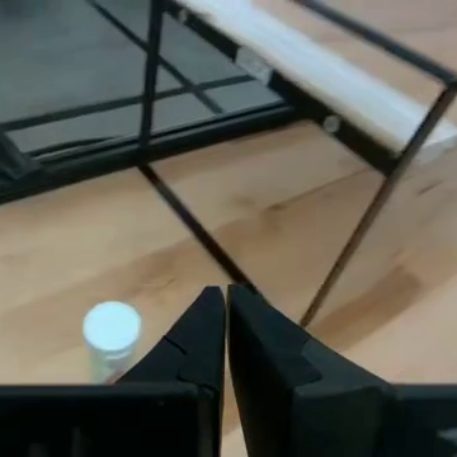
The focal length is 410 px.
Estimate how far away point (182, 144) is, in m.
0.383
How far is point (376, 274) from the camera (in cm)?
31.8
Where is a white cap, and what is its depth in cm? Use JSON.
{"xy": [112, 323], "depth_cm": 18.8}
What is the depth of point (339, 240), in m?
0.338
